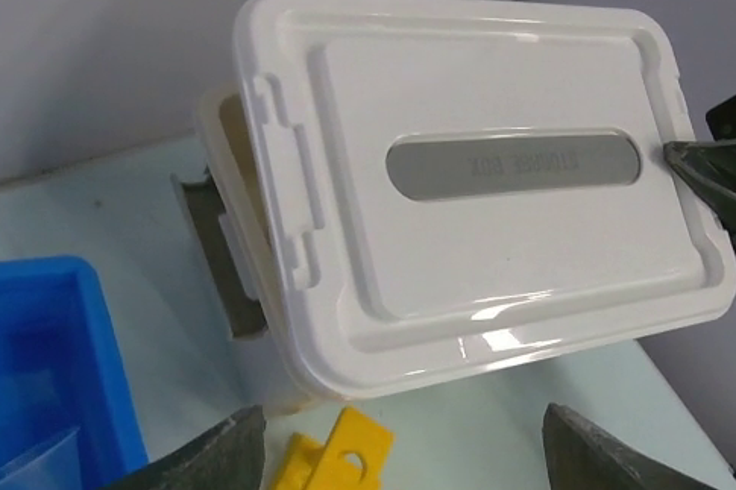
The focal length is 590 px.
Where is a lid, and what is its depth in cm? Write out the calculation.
Pixel: (478, 210)
Endpoints: (453, 1), (523, 359)
Span in pixels = √((523 − 453)² + (359 − 1)²) = 365 px
Physical span ≈ 20.3 cm
Distance from the camera = focal length × physical span / span in pixels = 590 × 20.3 / 365 = 32.8 cm
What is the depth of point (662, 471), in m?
0.097
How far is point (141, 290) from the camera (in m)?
0.433
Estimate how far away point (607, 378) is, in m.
0.664
